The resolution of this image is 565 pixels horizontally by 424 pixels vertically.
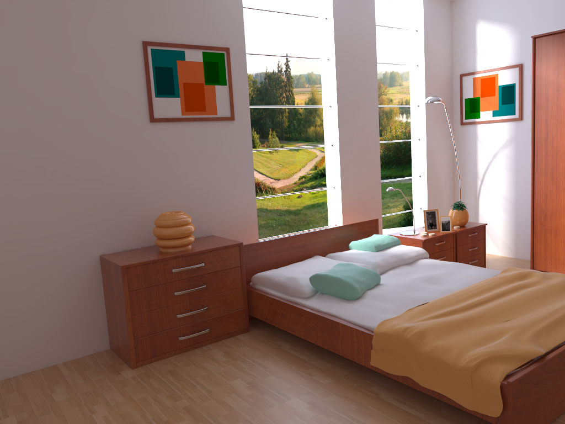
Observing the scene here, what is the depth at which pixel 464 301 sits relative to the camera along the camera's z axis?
8.76 feet

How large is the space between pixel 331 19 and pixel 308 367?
9.36 ft

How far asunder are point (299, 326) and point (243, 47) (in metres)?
2.05

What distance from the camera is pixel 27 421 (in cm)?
235

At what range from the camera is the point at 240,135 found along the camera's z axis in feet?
12.0

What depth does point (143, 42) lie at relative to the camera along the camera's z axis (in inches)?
124

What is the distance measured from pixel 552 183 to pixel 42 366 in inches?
157

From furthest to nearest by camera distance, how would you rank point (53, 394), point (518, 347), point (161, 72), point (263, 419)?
1. point (161, 72)
2. point (53, 394)
3. point (263, 419)
4. point (518, 347)

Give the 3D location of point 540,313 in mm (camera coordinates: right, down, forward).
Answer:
(1289, 506, 2444)

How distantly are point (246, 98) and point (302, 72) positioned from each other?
291 centimetres

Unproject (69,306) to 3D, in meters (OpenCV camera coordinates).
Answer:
(-1.31, 0.58, 3.01)

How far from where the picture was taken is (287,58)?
20.5 ft

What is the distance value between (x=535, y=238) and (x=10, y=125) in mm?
4011

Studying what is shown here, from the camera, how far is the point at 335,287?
9.58ft

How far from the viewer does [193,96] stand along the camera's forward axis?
3.39 m

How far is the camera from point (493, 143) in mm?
4849

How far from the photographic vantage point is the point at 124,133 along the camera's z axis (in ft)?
10.3

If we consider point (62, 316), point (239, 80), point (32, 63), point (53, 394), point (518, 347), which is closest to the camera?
point (518, 347)

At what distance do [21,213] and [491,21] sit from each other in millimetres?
4396

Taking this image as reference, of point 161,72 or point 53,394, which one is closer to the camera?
point 53,394

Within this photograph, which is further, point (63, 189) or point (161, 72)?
point (161, 72)

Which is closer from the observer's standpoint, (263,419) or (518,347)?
(518,347)

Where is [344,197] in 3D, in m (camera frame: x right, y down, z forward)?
(0.55, -0.12, 4.32)
